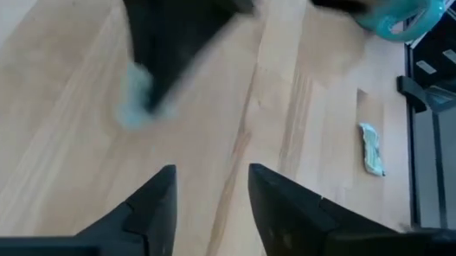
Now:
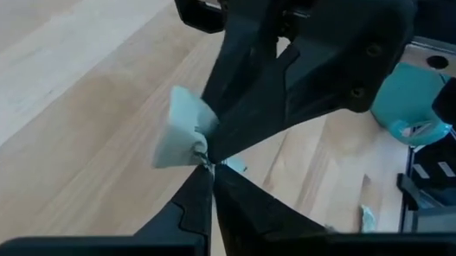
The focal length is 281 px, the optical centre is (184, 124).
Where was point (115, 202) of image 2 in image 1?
[59, 204]
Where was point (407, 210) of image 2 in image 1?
[415, 113]
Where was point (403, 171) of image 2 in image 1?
[403, 73]
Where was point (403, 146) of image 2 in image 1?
[398, 47]
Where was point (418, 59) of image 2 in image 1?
moved
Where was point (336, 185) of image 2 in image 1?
[326, 110]
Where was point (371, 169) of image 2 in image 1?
[365, 82]
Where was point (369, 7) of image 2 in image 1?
moved
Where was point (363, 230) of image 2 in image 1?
[367, 149]
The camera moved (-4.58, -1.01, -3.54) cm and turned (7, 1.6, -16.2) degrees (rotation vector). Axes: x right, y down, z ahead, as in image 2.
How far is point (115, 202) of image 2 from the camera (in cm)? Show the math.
In image 1: (59, 204)
Lens distortion: small
Without the rotation = (59, 204) rotated by (-7, -1.6, 16.2) degrees = (22, 202)
Disparity in x = 22 - 115 = -93 px
Pixels from centre = 22 - 184 = -162 px
Depth = (focal length * move right - pixels from centre * move ahead) / disparity = (281 * (-4.58) - (-162) * (-3.54)) / (-93) = (-1286.98 - 573.48) / (-93) = -1860.46 / (-93) = 20.0 cm
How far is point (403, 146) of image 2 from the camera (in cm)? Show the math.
In image 1: (398, 47)
Lens distortion: small
Without the rotation = (398, 47) rotated by (-7, -1.6, 16.2) degrees = (391, 143)
Disparity in x = 391 - 403 = -12 px
Pixels from centre = 391 - 184 = 207 px
Depth = (focal length * move right - pixels from centre * move ahead) / disparity = (281 * (-4.58) - 207 * (-3.54)) / (-12) = (-1286.98 - (-732.78)) / (-12) = -554.2 / (-12) = 46.2 cm
